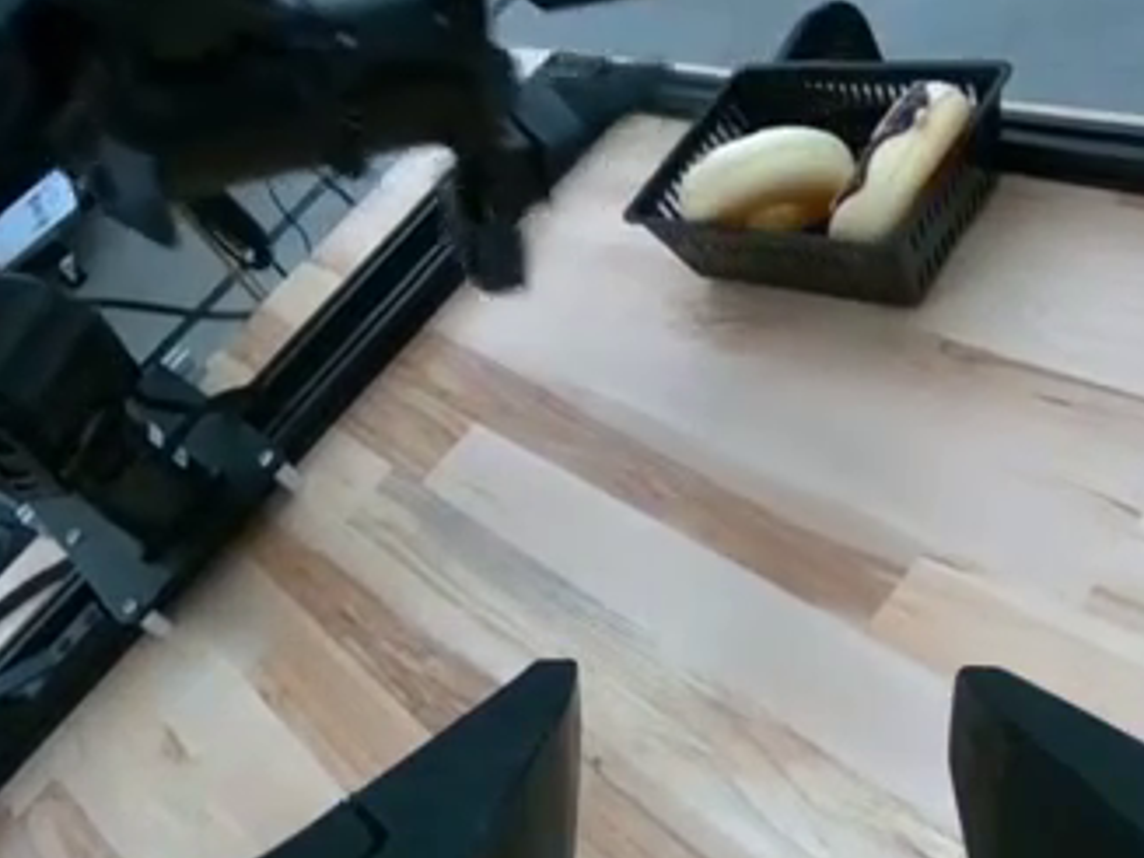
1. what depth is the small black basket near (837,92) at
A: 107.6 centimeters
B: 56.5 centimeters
B
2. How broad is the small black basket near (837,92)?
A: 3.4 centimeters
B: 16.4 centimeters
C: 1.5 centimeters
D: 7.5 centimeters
B
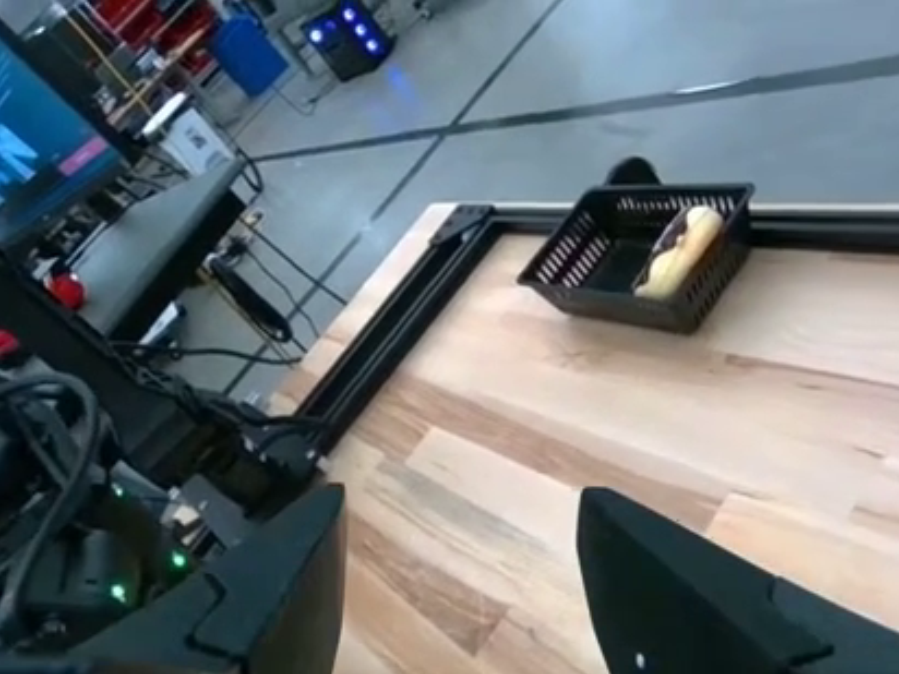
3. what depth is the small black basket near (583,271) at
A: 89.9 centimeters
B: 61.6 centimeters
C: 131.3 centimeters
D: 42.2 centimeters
B
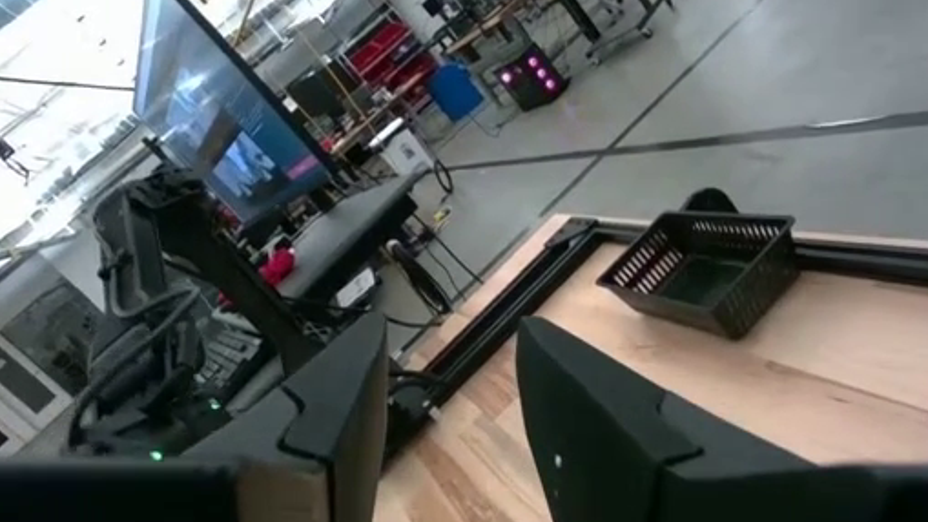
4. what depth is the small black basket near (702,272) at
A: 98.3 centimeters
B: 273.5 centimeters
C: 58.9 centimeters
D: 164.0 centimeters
C
